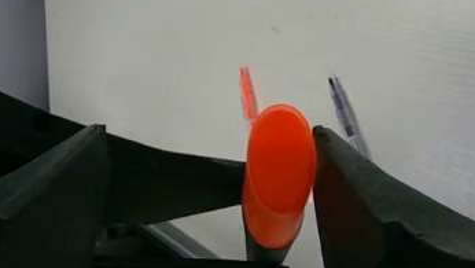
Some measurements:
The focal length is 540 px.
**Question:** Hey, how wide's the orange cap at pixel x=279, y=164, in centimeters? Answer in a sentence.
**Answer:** That'd be about 1.5 centimetres.

